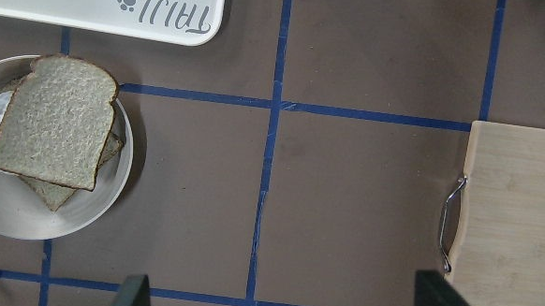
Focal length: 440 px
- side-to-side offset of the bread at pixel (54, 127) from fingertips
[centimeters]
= left: 21.5
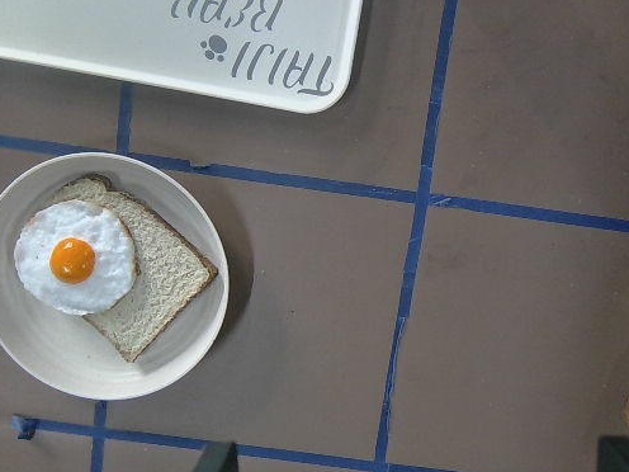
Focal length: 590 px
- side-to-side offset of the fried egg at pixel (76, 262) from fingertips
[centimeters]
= left: 23.8
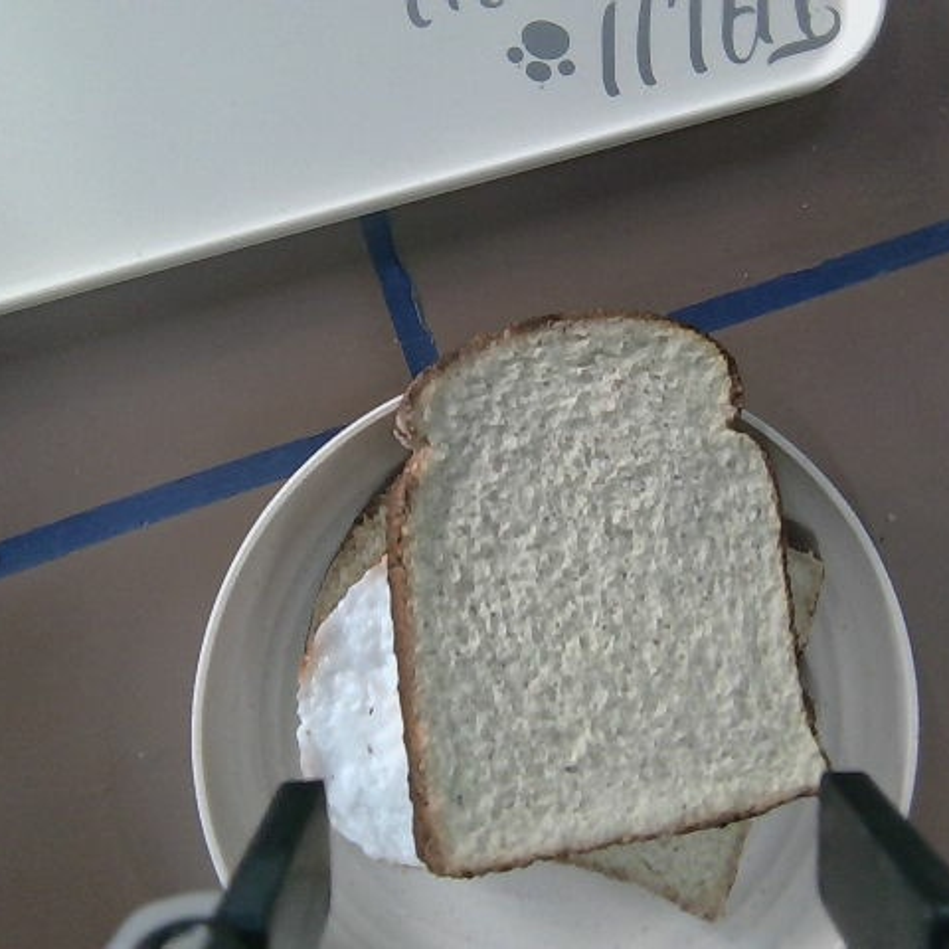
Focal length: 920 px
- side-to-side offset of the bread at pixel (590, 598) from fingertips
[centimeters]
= right: 1.1
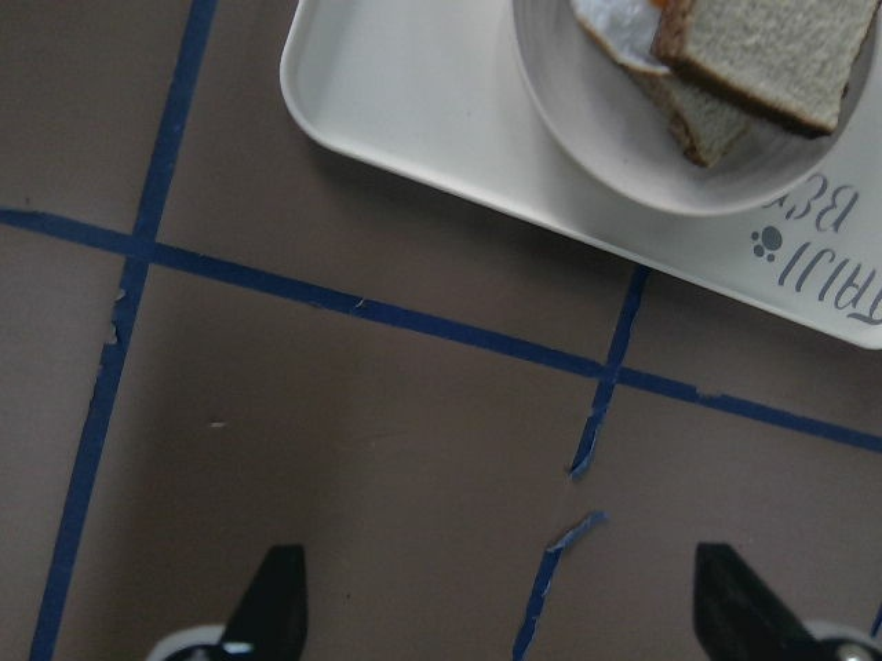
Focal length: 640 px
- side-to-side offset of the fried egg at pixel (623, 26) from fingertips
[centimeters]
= right: 7.4
